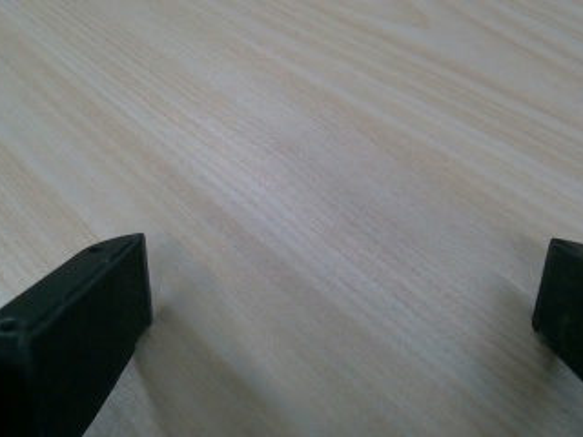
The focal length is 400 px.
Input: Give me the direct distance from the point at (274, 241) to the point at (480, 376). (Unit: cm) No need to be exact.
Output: 6 cm
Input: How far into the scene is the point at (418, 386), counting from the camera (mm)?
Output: 89 mm
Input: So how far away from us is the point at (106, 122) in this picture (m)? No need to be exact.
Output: 0.13 m
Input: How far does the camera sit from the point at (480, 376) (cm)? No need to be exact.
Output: 9 cm
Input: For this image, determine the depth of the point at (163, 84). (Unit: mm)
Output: 133 mm
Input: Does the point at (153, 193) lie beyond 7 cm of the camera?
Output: yes
